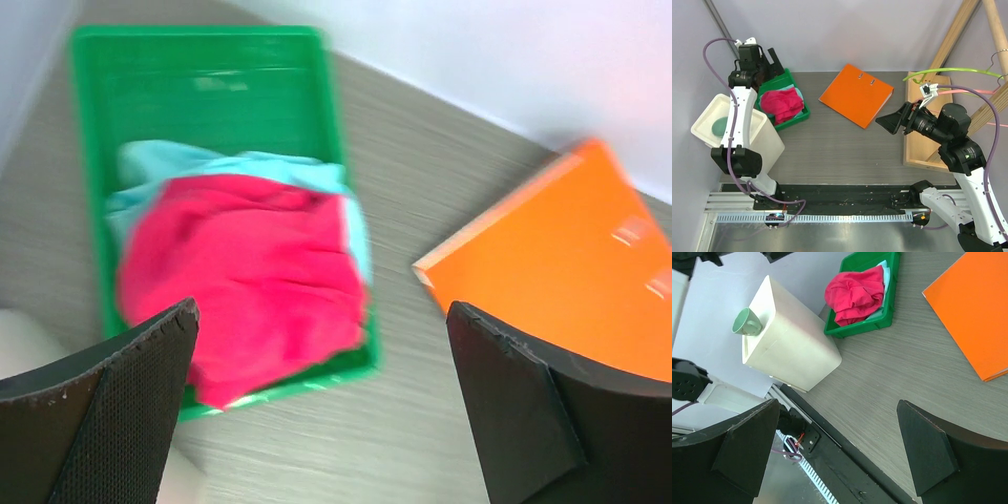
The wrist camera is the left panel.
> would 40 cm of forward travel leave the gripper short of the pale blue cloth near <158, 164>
no
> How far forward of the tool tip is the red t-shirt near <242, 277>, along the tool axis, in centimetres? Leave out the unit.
11.1
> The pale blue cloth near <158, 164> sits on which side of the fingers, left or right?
left
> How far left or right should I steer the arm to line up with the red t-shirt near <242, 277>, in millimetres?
left by 70
